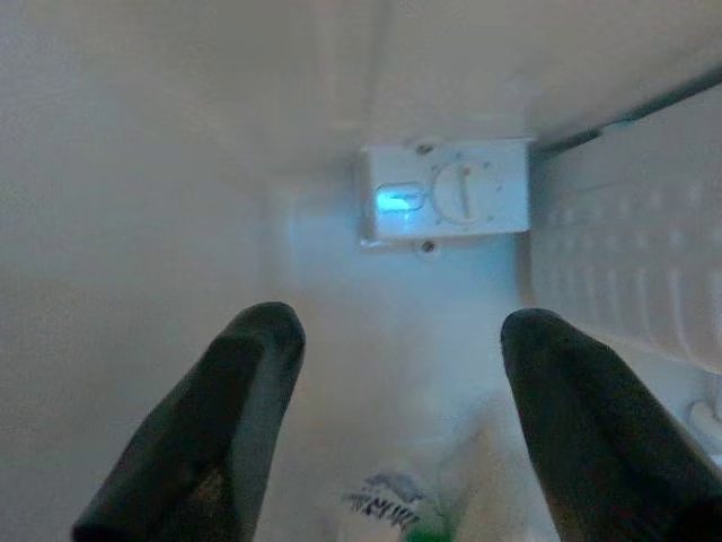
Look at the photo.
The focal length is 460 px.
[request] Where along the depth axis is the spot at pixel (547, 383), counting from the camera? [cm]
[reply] 7.8 cm
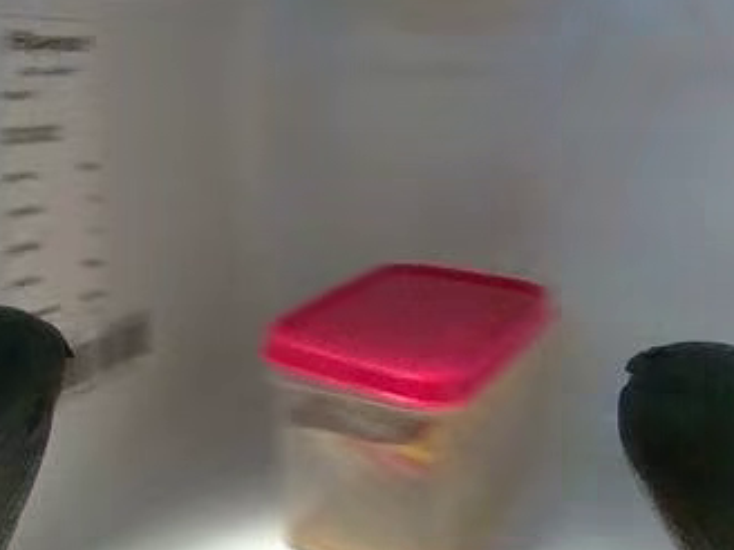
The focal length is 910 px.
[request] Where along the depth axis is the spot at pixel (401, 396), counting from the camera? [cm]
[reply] 23.2 cm
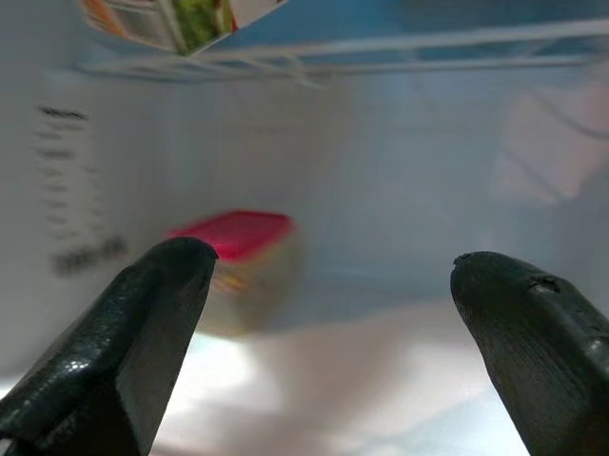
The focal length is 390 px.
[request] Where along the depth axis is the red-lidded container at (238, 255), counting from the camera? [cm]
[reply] 23.3 cm
